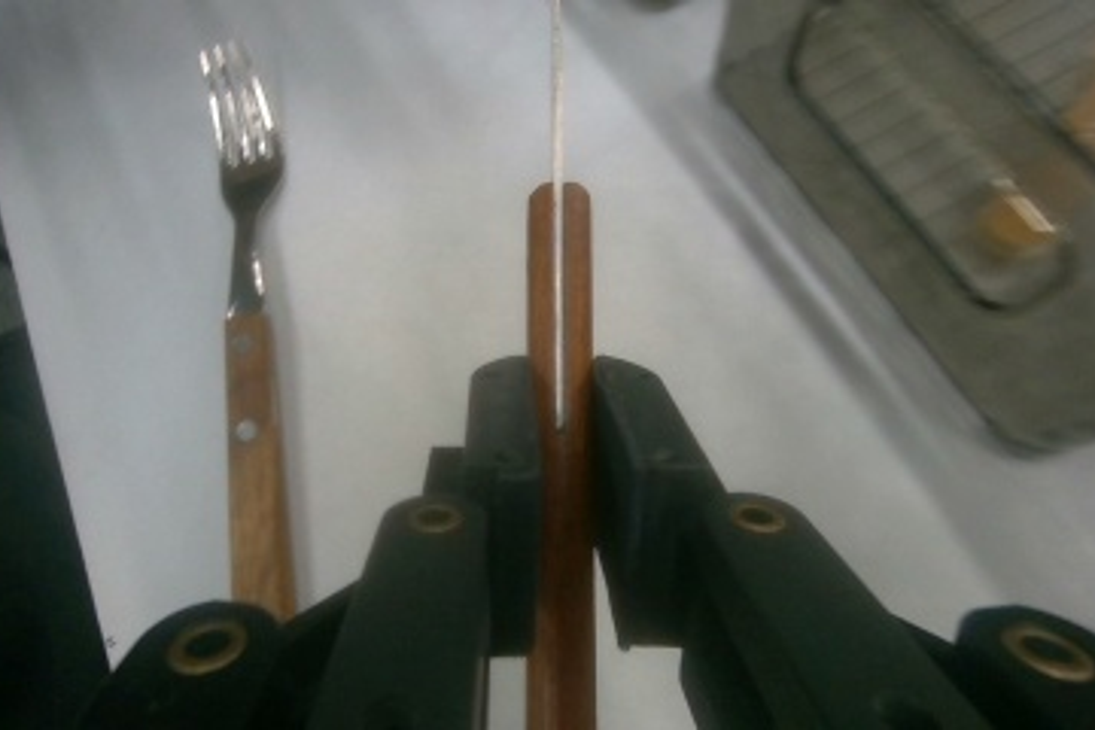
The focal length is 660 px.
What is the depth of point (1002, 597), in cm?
16.3
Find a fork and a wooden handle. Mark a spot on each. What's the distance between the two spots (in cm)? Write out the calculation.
Fork: at (247, 144), depth ~ 23.6 cm
Wooden handle: at (257, 472), depth ~ 18.6 cm
Offset in the image plane ~ 11.2 cm
Depth offset = 23.6 - 18.6 = 5.0 cm
Total distance = sqrt(offset in the image plane**2 + depth offset**2) = sqrt(11.2**2 + 5.0**2) = 12.3 cm
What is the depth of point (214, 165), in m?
0.24
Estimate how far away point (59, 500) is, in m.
0.25
